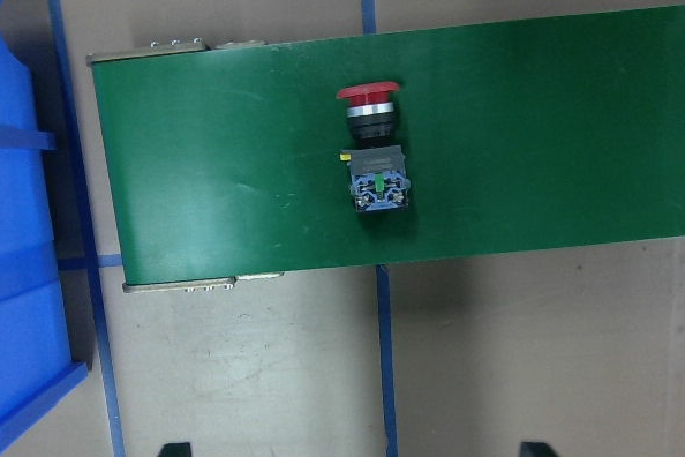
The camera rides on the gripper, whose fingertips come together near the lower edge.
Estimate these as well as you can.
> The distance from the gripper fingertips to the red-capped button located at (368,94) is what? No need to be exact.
25 centimetres
